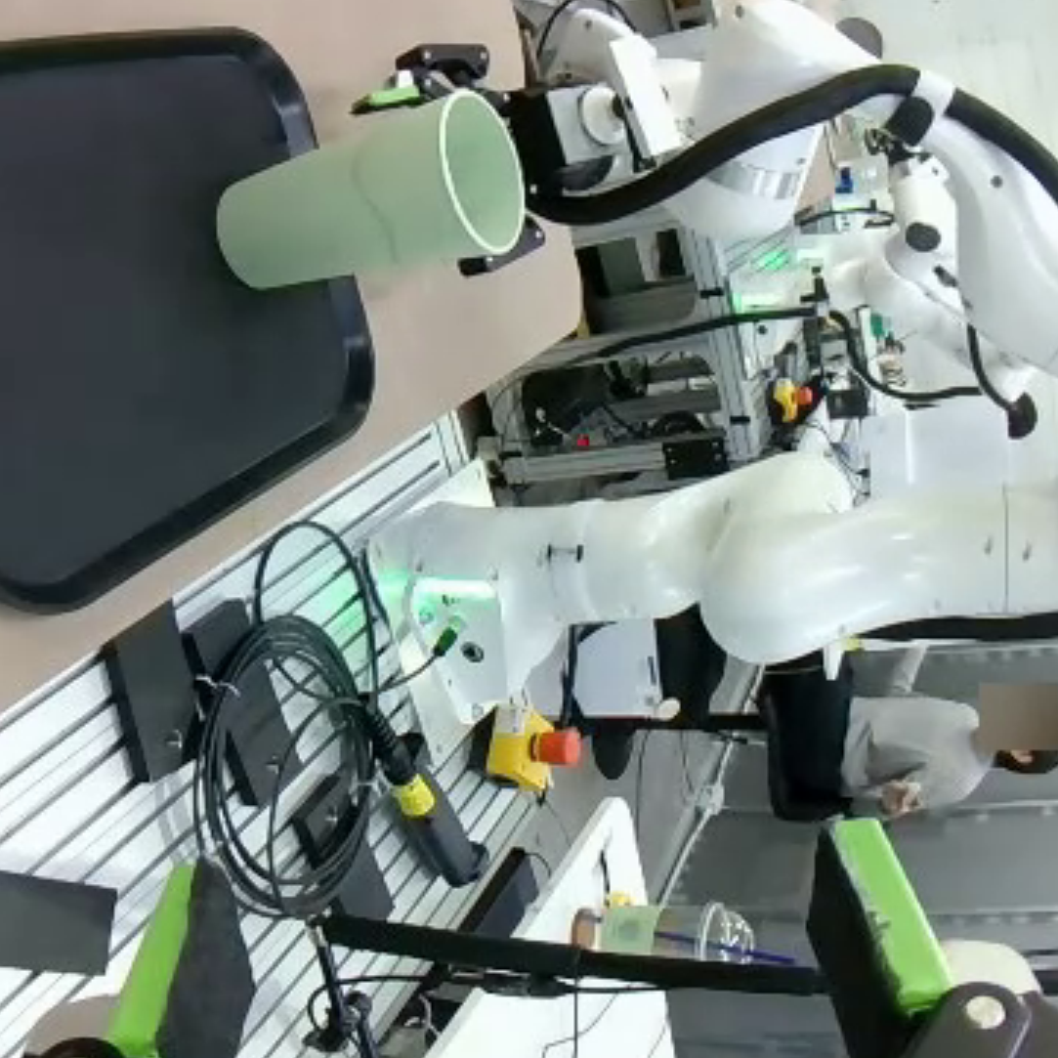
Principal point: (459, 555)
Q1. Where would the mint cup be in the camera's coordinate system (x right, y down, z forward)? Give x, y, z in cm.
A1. (-1.4, -17.6, 50.5)

